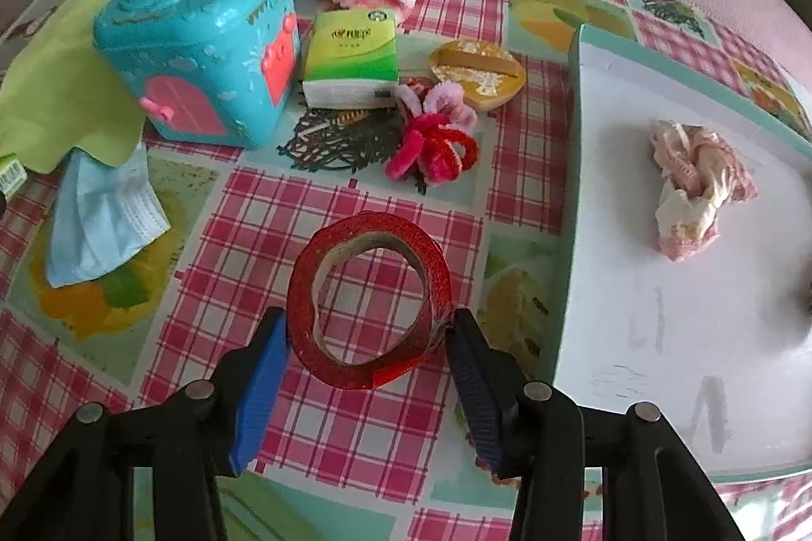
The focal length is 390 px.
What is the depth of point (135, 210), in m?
0.16
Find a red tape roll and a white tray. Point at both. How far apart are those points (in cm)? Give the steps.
Red tape roll: pixel (365, 231), depth ≈ 12.6 cm
White tray: pixel (642, 337), depth ≈ 13.3 cm
Offset across the image ≈ 13.2 cm
Depth offset = 13.3 − 12.6 = 0.7 cm
Distance = √(offset across the image² + depth offset²) = √(13.2² + 0.7²) = 13.2 cm
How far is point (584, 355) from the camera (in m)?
0.13
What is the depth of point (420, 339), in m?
0.11
